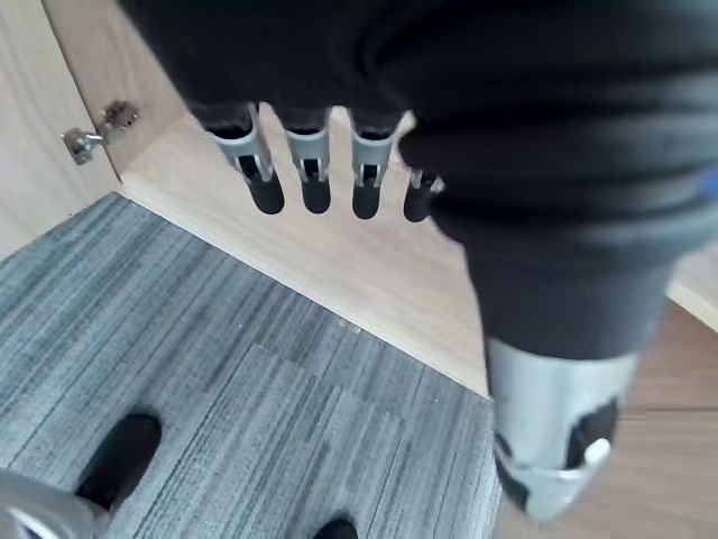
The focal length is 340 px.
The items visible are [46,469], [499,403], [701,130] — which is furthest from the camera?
[46,469]

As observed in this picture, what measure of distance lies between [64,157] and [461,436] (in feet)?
2.466

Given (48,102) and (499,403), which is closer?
(499,403)

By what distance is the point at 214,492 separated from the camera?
49.0cm

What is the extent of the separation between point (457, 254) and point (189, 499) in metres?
0.611

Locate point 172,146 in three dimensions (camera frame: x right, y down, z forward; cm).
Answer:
(-31.5, -21.3, 54.8)

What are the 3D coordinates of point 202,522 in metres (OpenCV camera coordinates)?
(-0.232, 0.343, 0.475)

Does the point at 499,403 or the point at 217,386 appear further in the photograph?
the point at 217,386

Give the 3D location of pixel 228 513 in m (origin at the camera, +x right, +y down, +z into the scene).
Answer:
(-0.201, 0.339, 0.489)

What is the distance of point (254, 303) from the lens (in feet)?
1.947

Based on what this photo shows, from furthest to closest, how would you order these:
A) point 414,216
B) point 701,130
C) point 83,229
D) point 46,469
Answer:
point 83,229 → point 46,469 → point 414,216 → point 701,130

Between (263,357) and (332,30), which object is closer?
(332,30)

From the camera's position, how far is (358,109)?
6.7cm

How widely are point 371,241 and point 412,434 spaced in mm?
364

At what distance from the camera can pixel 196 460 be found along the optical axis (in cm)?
49.5

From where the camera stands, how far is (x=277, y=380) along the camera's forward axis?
56.9 cm

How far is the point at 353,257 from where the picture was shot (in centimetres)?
61.3

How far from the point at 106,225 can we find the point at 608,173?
0.678 metres

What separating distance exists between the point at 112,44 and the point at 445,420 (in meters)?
0.736

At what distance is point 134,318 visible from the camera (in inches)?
20.46

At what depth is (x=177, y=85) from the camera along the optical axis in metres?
0.075

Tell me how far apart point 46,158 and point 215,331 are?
30.5cm

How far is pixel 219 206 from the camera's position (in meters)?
0.552
